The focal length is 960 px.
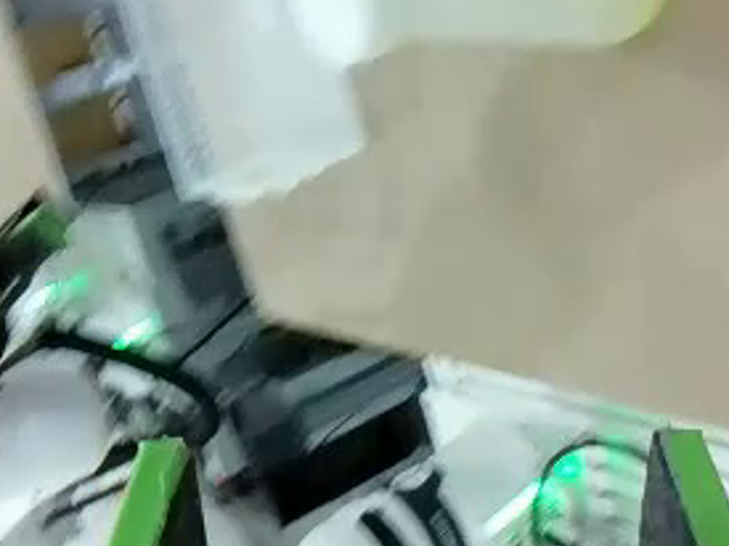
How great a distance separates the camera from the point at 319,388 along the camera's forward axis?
2134 millimetres

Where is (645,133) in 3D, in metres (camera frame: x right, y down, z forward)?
(0.147, -0.072, 0.487)

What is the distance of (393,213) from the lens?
720 mm

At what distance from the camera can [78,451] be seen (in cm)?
67.5

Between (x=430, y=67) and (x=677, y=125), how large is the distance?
0.197 m

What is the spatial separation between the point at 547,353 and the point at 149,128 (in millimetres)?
3356

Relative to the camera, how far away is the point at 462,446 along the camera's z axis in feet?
3.009

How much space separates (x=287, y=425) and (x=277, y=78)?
1460mm

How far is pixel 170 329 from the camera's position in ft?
5.968

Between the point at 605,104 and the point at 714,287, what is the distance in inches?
4.48

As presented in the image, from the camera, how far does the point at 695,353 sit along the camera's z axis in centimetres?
51.3

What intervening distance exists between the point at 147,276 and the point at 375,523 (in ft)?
3.499

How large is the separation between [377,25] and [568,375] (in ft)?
1.071

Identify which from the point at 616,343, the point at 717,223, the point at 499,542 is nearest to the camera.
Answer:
the point at 717,223

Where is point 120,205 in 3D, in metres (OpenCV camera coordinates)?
(-0.481, -0.130, 1.867)

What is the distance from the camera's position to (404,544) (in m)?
0.847

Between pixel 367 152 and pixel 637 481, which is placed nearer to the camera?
pixel 367 152

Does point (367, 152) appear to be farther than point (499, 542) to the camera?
No

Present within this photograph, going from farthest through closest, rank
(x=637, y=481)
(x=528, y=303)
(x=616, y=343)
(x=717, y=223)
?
(x=637, y=481)
(x=528, y=303)
(x=616, y=343)
(x=717, y=223)

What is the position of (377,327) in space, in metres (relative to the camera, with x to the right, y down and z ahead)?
(0.011, 0.045, 0.808)

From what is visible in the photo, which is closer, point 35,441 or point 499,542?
point 35,441

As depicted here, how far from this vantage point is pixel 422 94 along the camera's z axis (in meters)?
0.635

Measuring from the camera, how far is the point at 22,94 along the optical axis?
5.157 ft
